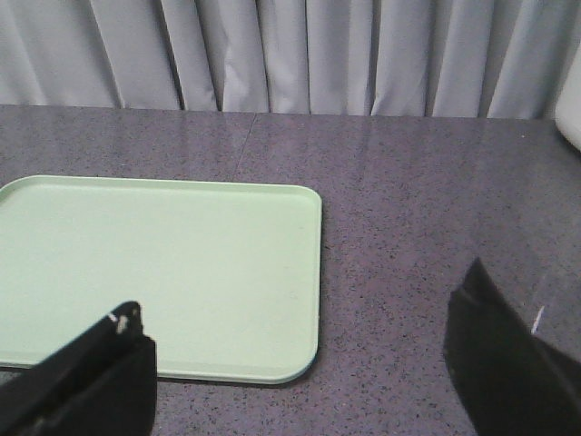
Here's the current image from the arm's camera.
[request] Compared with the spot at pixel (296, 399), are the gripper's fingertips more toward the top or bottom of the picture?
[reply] Top.
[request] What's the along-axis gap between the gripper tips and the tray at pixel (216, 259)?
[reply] 295 mm.
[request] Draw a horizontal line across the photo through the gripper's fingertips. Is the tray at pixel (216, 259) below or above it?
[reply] Above.
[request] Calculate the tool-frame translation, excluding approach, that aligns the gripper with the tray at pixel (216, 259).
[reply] Left by 75 mm / down by 131 mm.
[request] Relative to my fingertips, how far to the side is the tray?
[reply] Left by 75 mm.
